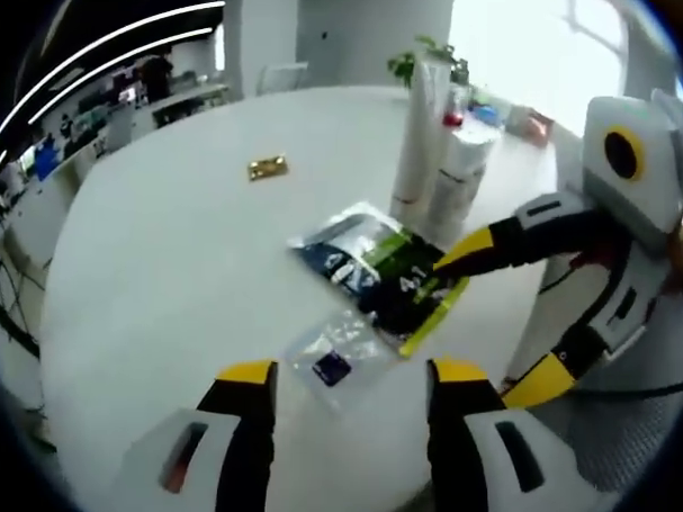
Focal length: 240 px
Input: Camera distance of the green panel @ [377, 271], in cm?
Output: It's about 22.4cm away.
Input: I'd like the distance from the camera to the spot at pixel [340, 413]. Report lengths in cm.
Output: 14.2cm.
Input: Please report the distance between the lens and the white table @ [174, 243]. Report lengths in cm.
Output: I'd estimate 24.3cm.
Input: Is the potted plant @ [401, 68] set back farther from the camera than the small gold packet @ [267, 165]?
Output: Yes
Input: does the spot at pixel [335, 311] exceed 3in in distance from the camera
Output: Yes
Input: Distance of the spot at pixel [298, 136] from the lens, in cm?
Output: I'd estimate 47.0cm.
